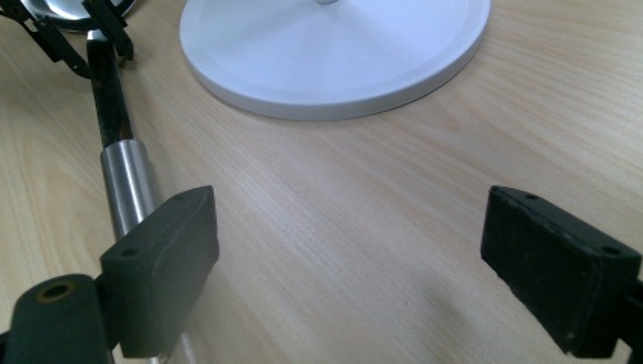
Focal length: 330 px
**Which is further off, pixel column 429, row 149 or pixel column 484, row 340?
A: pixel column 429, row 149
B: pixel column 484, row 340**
A

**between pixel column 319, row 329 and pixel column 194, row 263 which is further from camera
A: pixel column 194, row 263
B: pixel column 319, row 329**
B

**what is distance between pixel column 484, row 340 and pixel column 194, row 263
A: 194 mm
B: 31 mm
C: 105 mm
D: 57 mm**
C

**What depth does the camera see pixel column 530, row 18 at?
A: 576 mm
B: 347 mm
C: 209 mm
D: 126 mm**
C

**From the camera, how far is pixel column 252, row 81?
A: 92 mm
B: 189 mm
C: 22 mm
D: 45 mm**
B

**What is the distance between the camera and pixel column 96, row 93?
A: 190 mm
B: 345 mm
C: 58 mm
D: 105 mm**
A

